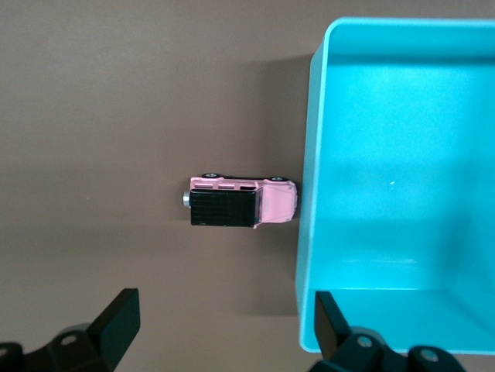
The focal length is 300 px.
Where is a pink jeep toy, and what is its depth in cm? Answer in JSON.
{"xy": [219, 201], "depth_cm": 33.5}
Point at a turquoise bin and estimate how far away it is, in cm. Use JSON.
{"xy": [397, 232], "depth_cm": 38.6}
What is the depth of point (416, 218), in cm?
38.1
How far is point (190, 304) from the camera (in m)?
0.413
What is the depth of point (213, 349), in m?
0.433
